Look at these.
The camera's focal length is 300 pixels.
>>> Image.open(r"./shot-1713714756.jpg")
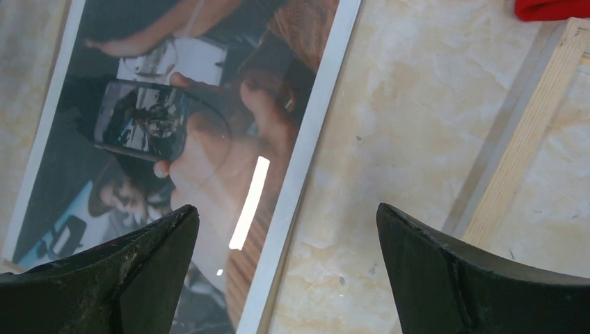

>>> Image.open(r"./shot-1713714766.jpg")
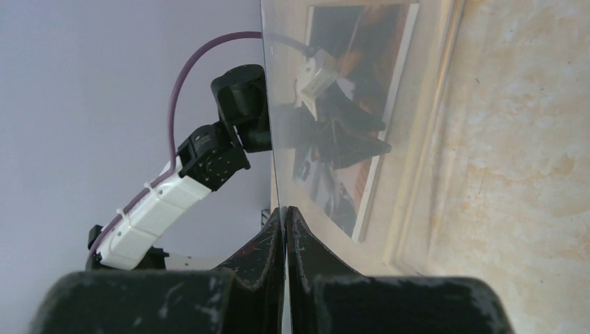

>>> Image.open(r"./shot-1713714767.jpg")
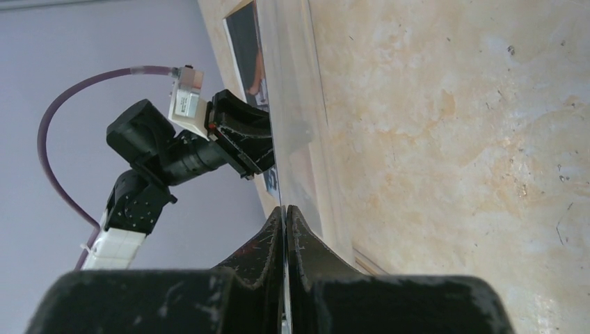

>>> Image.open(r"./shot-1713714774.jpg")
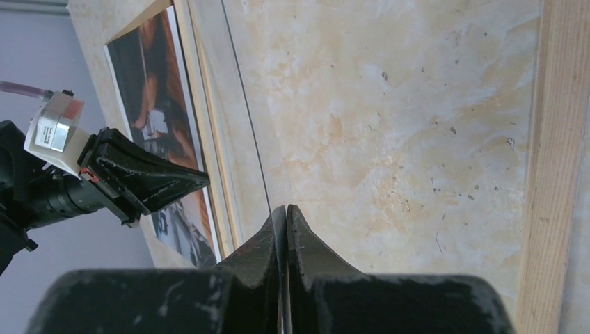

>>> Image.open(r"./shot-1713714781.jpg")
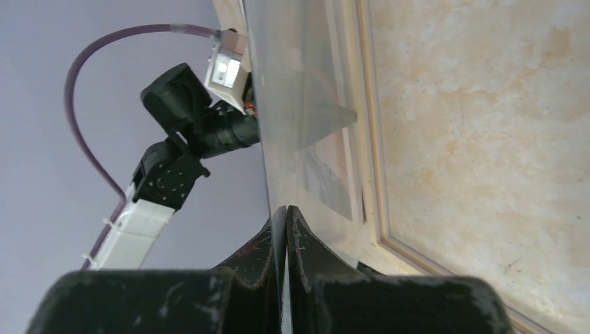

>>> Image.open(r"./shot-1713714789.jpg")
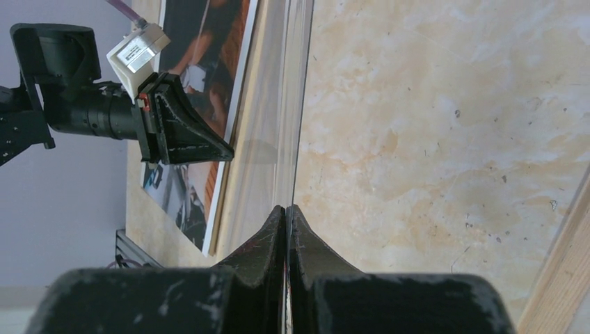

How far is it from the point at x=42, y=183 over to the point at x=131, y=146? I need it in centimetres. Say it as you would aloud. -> twenty centimetres
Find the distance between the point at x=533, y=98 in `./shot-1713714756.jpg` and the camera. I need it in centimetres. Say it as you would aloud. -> twenty centimetres
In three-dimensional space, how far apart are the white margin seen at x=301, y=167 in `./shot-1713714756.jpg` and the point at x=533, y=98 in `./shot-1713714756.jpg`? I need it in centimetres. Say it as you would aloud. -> seventeen centimetres
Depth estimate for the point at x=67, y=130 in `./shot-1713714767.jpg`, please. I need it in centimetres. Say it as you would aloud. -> seventy-four centimetres
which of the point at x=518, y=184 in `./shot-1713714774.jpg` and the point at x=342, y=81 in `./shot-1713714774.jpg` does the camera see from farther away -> the point at x=342, y=81 in `./shot-1713714774.jpg`
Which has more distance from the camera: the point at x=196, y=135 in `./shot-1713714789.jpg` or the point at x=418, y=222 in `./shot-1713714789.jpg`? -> the point at x=196, y=135 in `./shot-1713714789.jpg`
